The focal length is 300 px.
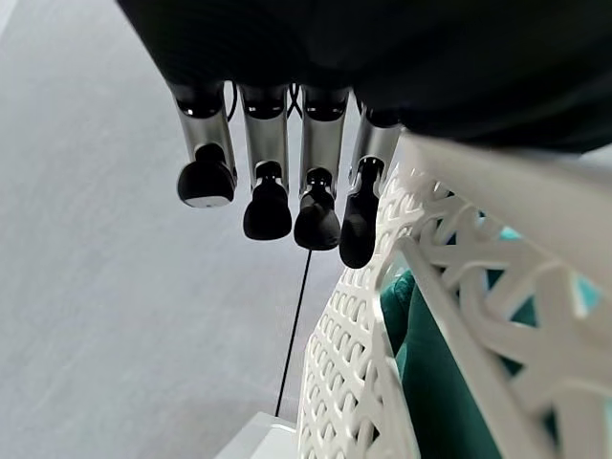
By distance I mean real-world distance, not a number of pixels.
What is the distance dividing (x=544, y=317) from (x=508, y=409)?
0.071 feet

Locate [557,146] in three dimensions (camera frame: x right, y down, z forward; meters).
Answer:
(0.052, -0.021, 0.064)

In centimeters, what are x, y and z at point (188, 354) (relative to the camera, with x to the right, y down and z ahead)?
(-22.5, 19.7, 54.9)

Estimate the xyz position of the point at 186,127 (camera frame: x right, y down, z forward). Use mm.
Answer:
(-40, -38, 97)

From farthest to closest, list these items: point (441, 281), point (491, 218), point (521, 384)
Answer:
point (441, 281)
point (491, 218)
point (521, 384)

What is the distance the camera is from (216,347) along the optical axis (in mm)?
543

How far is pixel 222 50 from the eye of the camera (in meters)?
0.06

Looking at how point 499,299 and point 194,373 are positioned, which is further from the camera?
point 194,373

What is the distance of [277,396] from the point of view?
19.90 inches

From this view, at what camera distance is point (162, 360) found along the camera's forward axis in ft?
1.81

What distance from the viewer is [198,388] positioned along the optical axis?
0.53 m

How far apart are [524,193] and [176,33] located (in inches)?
3.20

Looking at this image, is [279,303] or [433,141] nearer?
[433,141]

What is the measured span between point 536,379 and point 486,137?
0.05 metres

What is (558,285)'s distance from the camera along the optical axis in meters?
0.07

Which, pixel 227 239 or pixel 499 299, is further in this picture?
pixel 227 239

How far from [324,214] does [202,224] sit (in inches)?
21.42

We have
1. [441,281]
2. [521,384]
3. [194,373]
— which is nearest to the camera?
[521,384]

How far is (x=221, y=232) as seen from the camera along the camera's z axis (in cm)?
59.8

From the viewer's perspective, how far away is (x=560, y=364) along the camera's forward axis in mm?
60

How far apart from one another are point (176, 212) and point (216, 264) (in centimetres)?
14.9

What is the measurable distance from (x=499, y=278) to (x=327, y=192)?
2.61 inches

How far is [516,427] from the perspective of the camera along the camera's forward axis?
61mm
